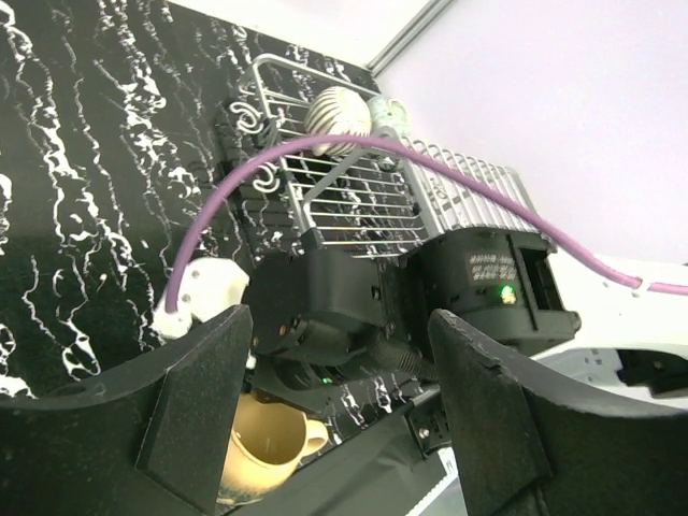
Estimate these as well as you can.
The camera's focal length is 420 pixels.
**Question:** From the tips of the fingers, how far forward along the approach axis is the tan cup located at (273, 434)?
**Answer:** 1.8 in more.

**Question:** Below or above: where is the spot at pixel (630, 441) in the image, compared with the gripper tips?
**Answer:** The spot at pixel (630, 441) appears below the gripper tips in the image.

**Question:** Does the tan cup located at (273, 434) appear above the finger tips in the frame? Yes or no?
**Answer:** No.

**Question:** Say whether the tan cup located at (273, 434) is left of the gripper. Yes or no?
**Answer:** yes

